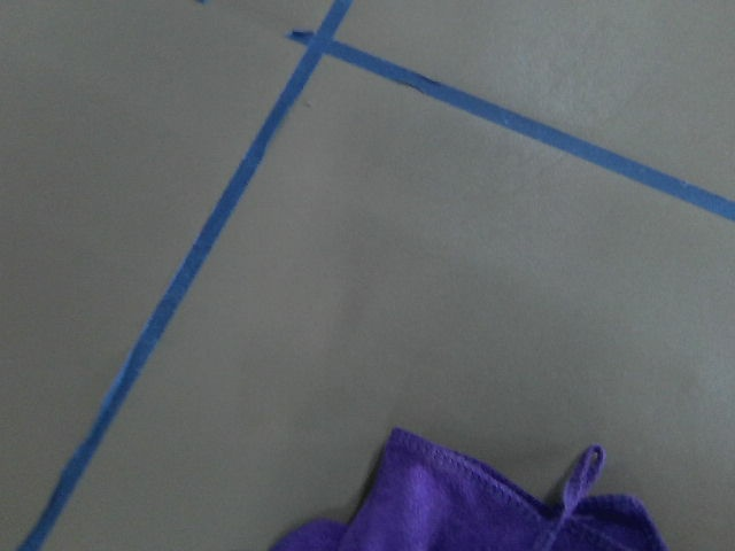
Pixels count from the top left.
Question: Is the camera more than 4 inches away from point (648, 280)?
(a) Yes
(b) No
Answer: a

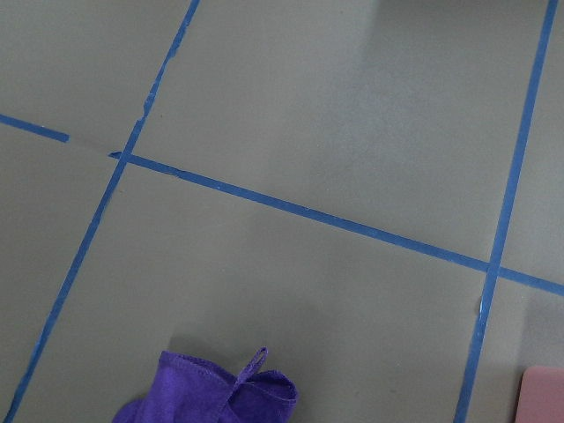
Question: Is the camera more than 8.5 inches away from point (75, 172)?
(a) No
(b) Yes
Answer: b

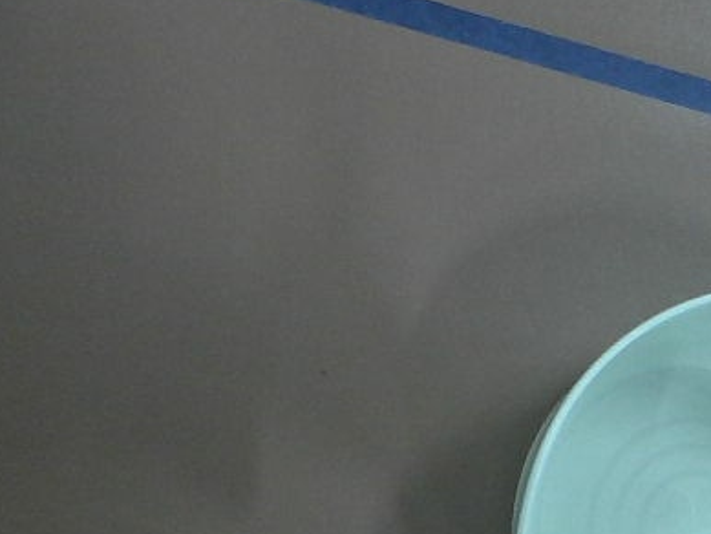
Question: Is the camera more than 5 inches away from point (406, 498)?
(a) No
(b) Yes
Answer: b

